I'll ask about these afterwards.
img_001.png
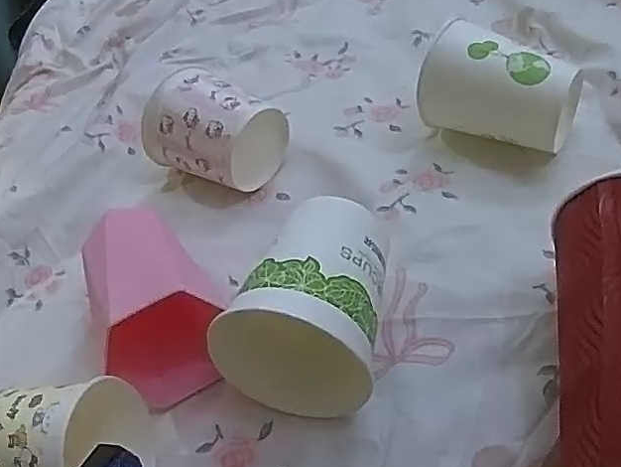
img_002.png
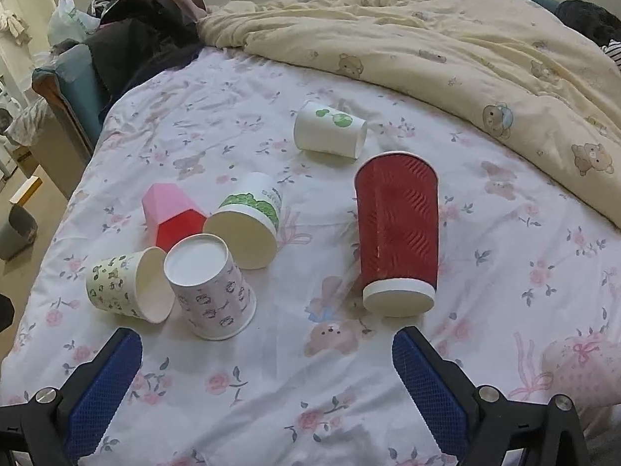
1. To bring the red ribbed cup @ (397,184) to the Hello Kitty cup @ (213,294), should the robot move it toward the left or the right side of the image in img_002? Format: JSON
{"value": "left"}
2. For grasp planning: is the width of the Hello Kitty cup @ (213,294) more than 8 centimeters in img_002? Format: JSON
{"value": false}
